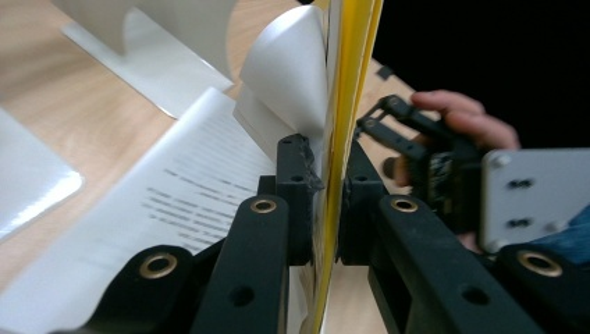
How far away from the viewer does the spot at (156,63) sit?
28.8 cm

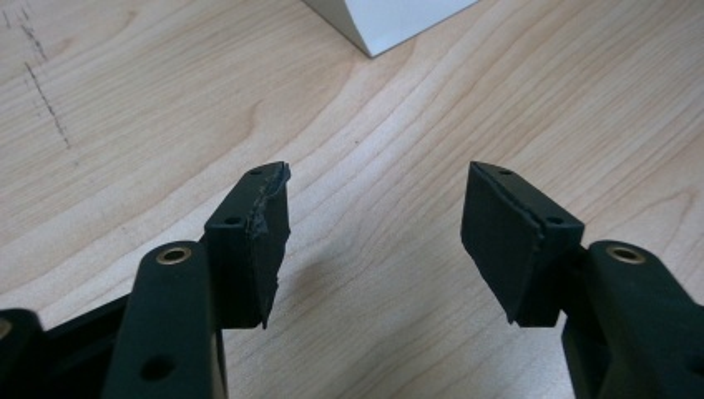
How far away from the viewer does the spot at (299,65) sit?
16.1 cm

